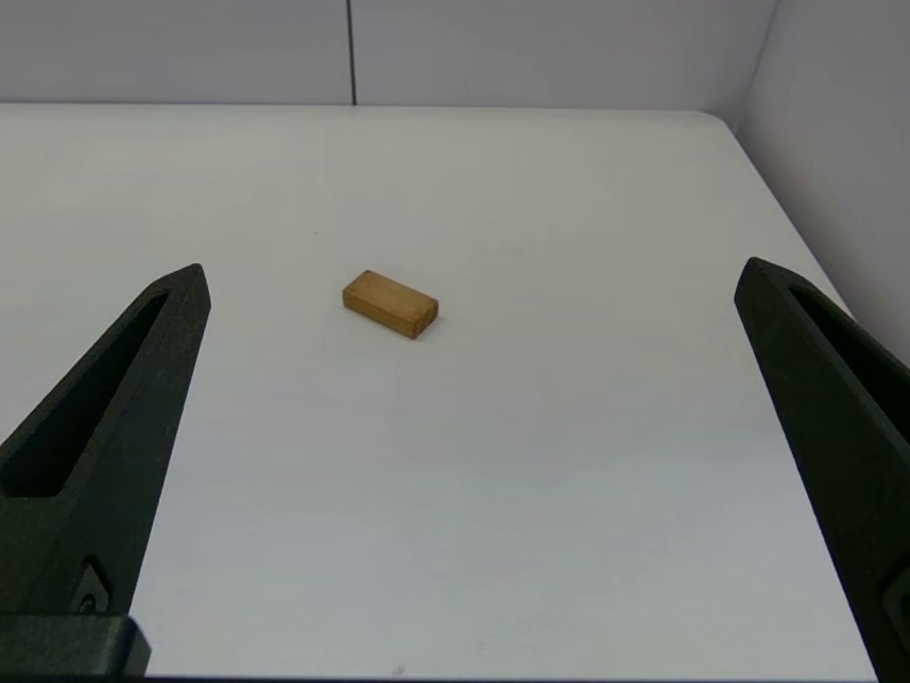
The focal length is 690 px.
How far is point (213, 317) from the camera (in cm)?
45.4
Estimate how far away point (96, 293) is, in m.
0.48
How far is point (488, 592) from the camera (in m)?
0.31
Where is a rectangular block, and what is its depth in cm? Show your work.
Pixel: (402, 309)
Edge pixels: (349, 285), (431, 322)
Apparent span = sqrt((431 - 349)^2 + (322 - 285)^2) = 90 px
True span ≈ 6.1 cm
Depth = focal length * true span / apparent span = 690 * 6.1 / 90 = 46.8 cm
